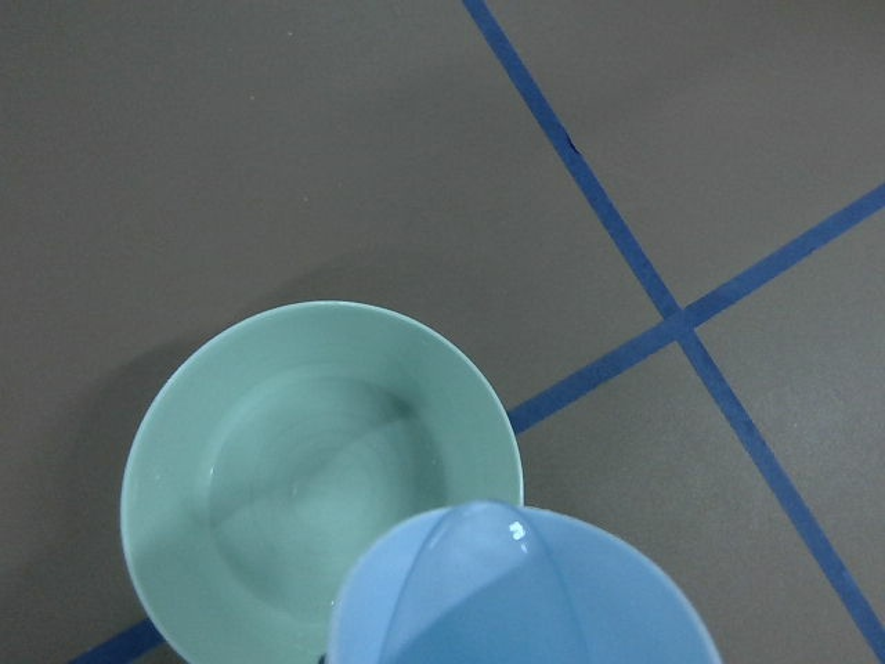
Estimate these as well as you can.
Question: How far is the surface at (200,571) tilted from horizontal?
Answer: 68 deg

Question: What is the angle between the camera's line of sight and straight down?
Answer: 18 deg

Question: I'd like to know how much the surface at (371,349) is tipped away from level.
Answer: 68 deg

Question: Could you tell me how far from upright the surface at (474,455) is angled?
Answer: 21 deg

